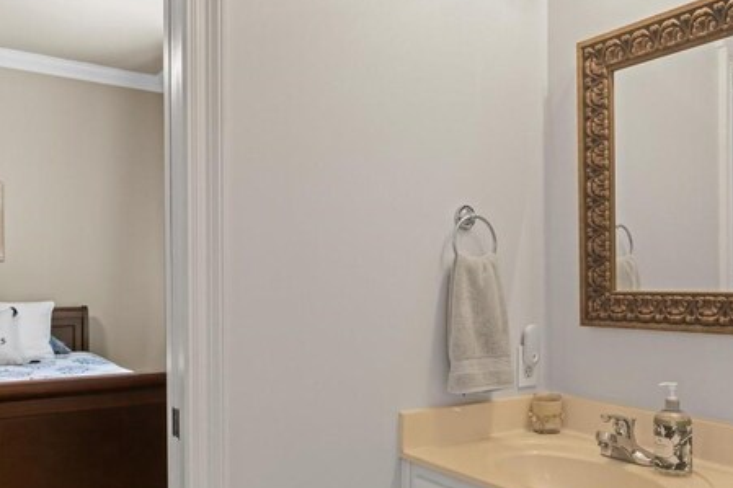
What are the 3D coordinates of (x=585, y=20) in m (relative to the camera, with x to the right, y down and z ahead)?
(0.61, -0.62, 1.78)

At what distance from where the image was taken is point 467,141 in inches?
67.1

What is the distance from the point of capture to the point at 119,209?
4915 mm

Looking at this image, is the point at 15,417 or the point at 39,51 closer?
the point at 15,417

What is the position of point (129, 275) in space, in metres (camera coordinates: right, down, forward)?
(-1.81, 0.24, 4.90)

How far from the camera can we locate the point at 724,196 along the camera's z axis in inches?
56.2

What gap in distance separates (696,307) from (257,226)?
1033 mm

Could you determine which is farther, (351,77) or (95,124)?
(95,124)

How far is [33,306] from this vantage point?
427 cm

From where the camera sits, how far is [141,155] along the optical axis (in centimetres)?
504

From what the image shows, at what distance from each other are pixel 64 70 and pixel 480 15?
155 inches

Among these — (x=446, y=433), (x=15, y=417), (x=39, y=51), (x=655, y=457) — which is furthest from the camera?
(x=39, y=51)

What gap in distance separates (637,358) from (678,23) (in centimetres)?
83

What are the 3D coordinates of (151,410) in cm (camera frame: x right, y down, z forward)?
(-92, 71, 268)

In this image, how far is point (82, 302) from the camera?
185 inches

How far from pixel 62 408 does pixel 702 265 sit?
2315mm

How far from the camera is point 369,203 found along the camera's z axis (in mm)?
1536

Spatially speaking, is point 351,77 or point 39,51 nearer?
point 351,77

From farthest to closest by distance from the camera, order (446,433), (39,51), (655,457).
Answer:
(39,51) → (446,433) → (655,457)

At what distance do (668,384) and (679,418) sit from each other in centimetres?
9

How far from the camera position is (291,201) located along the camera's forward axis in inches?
56.3

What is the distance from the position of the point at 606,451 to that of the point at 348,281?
74cm

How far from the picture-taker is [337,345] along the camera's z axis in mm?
1465
